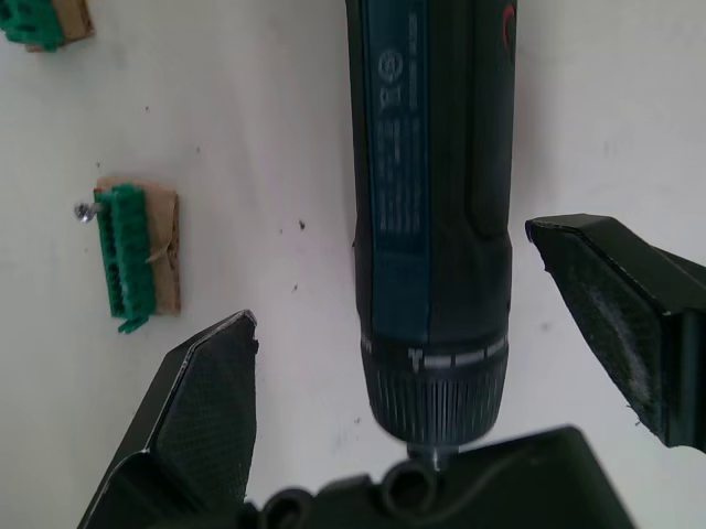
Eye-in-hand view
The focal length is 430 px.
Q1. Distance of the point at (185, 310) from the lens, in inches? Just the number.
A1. 5.7

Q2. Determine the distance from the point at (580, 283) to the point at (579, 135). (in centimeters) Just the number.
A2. 4.4

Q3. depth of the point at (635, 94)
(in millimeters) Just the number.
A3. 102

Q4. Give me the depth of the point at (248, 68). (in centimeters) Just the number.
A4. 11.8

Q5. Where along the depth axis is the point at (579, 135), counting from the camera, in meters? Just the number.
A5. 0.107

